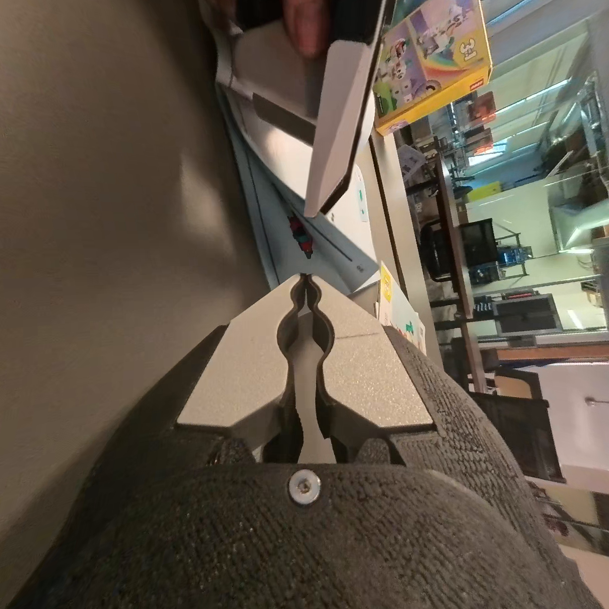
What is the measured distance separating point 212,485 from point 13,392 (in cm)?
5.5

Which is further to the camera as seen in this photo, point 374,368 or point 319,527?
point 374,368

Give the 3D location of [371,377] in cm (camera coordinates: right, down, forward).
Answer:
(1.9, 2.1, 7.7)

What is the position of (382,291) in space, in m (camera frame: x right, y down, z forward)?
(0.084, -0.014, 0.288)

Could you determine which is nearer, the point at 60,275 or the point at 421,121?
the point at 60,275

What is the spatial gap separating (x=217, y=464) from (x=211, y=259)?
8.3 centimetres

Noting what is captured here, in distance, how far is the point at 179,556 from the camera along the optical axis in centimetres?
4.3

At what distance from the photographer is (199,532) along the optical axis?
0.045 m

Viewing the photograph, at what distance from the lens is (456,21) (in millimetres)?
314

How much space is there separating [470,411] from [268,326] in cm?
6.4

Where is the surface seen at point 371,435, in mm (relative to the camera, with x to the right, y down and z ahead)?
(16, 31, 65)

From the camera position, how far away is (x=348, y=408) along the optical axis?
6.9cm

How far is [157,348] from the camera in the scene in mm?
94

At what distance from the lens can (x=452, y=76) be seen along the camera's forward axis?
12.92 inches

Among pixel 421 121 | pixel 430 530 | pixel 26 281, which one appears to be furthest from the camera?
pixel 421 121

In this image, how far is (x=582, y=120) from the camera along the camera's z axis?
445.9 centimetres

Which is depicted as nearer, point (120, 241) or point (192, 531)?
point (192, 531)

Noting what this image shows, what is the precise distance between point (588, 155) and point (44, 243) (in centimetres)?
719.0

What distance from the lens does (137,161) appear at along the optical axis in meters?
0.098

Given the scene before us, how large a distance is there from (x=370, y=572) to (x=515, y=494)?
0.109 ft

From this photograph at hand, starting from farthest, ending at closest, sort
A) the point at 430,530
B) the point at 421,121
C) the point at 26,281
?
the point at 421,121
the point at 26,281
the point at 430,530

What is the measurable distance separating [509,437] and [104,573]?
2.089 m

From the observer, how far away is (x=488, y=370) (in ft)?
14.116
